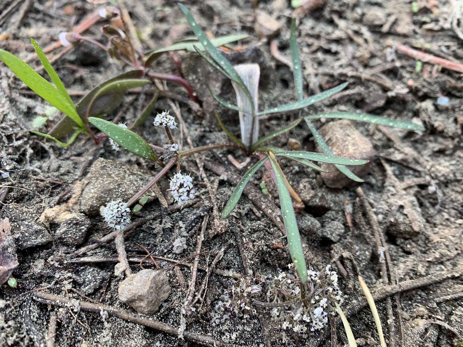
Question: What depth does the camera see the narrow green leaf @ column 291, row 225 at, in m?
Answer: 0.120 meters

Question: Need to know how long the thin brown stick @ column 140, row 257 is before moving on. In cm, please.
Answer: 6.0 centimeters

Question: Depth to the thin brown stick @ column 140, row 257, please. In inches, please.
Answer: 5.1 inches

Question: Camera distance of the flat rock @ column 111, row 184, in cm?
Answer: 13.6 centimeters

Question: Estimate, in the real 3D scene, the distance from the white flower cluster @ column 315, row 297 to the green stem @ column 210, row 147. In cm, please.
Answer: 6.7 centimeters

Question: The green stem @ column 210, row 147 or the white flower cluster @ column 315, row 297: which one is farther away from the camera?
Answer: the green stem

